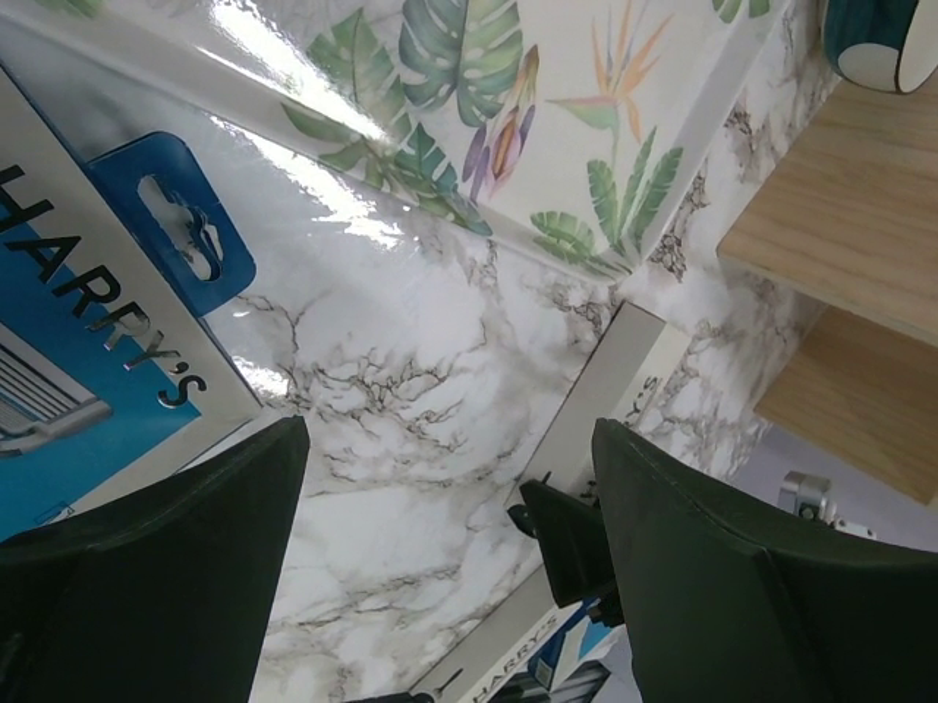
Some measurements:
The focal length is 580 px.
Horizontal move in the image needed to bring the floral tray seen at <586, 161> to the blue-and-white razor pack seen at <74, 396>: left.
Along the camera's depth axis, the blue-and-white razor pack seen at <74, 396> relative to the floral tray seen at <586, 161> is closer.
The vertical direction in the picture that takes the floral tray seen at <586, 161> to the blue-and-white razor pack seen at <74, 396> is down.
